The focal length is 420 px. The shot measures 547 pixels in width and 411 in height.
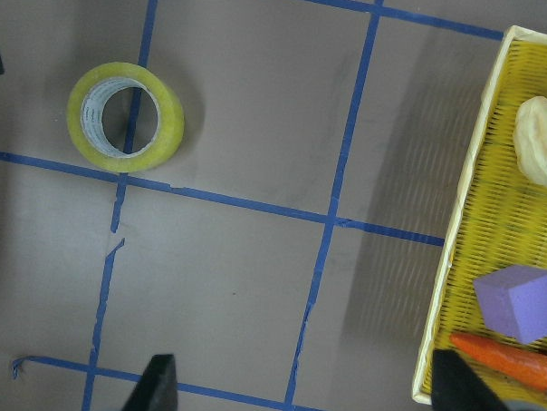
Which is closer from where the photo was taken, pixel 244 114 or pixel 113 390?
pixel 244 114

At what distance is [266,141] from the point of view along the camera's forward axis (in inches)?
18.61

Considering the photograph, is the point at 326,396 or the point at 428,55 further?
the point at 326,396

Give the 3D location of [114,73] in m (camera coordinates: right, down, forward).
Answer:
(-0.158, -0.131, 0.418)

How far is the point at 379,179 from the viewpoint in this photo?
477mm

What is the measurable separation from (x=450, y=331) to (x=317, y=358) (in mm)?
157

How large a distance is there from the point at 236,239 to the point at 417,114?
0.246m

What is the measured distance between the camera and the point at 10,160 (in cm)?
47.7

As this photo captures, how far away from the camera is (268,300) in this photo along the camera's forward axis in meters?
0.492

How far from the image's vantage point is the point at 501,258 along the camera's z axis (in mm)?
483

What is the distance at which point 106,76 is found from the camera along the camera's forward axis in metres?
0.418

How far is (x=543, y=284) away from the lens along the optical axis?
0.421 meters

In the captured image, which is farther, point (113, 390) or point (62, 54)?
point (113, 390)

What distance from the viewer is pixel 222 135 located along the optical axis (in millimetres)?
473

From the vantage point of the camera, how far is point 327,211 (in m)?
0.481

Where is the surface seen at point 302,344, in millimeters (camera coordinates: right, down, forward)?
(34, 165, 498)

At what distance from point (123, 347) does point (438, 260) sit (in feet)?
1.265

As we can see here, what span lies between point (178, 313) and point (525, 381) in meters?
0.397

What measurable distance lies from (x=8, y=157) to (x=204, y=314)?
288 millimetres

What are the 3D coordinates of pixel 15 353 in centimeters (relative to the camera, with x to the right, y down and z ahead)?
(-31.2, 17.9, 50.2)

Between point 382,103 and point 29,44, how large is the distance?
0.397 m
